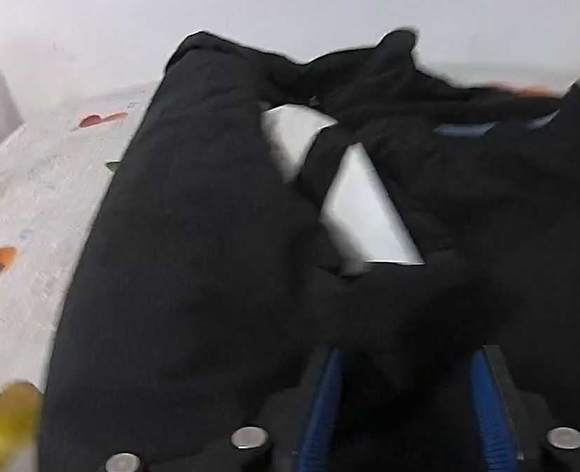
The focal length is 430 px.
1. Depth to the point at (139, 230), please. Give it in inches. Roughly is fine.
Approx. 8in
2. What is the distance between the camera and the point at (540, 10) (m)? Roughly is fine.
Approx. 0.42m
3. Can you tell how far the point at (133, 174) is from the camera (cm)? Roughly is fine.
Approx. 23cm
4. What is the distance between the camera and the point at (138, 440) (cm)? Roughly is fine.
Approx. 13cm
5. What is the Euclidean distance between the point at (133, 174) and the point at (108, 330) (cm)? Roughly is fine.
Approx. 10cm
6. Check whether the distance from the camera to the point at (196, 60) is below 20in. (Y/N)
Y
